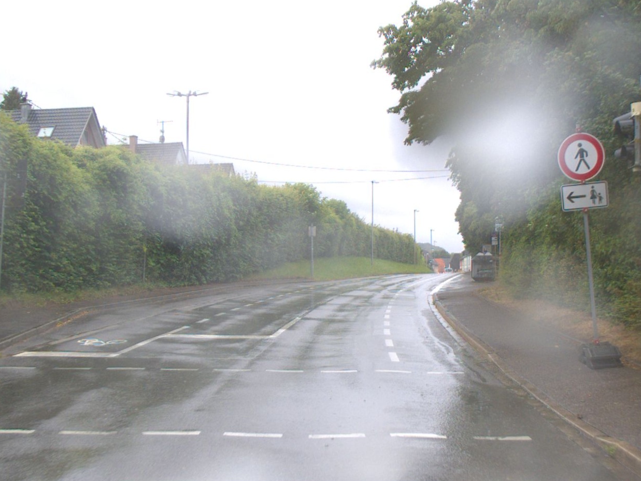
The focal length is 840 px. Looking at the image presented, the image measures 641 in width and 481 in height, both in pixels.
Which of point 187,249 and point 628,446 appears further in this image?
point 187,249

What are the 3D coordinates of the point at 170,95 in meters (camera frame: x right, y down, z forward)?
(-6.71, -6.18, 37.77)

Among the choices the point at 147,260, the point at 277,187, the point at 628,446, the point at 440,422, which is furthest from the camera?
the point at 277,187

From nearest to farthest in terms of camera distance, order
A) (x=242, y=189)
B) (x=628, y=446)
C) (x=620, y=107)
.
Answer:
(x=628, y=446) → (x=620, y=107) → (x=242, y=189)

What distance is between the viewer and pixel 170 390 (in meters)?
31.5

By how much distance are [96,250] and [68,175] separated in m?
3.35

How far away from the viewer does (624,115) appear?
12380 millimetres

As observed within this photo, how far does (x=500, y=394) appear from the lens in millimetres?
10863

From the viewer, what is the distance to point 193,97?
3768cm

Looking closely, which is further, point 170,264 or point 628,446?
point 170,264

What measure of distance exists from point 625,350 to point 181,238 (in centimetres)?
2270

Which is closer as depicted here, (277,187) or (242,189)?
(242,189)

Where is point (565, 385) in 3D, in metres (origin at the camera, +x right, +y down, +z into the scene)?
(3.07, 1.73, 10.39)

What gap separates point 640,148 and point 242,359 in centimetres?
613

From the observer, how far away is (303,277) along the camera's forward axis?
5016 cm

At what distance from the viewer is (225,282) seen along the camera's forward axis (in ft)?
131

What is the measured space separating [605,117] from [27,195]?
1386cm

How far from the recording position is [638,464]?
614cm

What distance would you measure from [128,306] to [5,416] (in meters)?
5.78

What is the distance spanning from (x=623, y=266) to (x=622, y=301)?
526 mm

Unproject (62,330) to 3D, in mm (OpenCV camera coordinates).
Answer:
(-5099, 1713, 16735)

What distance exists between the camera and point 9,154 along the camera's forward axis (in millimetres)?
19939

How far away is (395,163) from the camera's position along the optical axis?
1108 cm
